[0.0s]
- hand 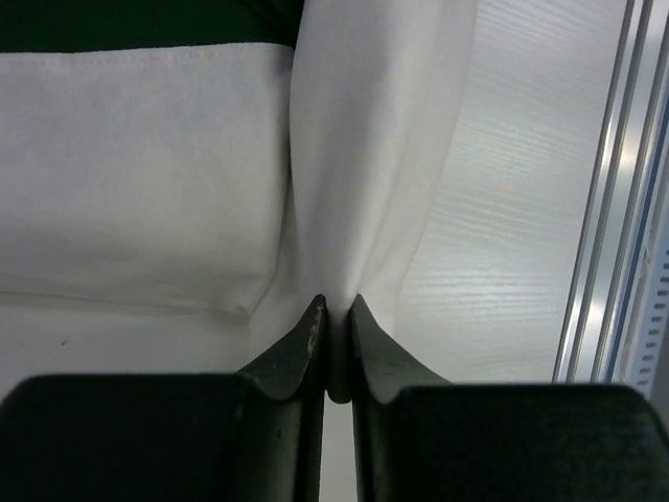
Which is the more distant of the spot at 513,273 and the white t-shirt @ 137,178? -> spot at 513,273
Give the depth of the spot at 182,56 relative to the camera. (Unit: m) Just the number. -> 0.155
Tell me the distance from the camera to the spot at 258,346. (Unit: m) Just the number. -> 0.181
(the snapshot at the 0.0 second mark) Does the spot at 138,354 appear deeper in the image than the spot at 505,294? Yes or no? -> No.
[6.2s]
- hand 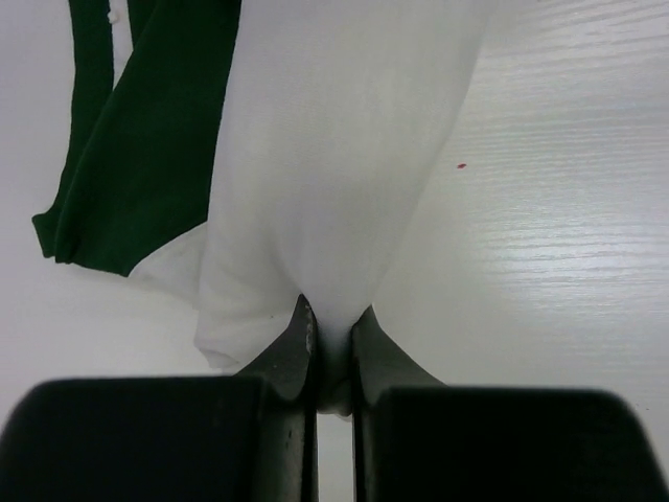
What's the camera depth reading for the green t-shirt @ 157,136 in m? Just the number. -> 0.208
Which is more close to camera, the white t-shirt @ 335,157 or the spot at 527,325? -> white t-shirt @ 335,157
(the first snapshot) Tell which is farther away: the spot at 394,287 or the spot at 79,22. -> spot at 394,287
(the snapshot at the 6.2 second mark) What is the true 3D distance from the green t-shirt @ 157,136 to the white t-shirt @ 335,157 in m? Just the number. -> 0.111
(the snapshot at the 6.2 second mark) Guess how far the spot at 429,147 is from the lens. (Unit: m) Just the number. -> 0.183
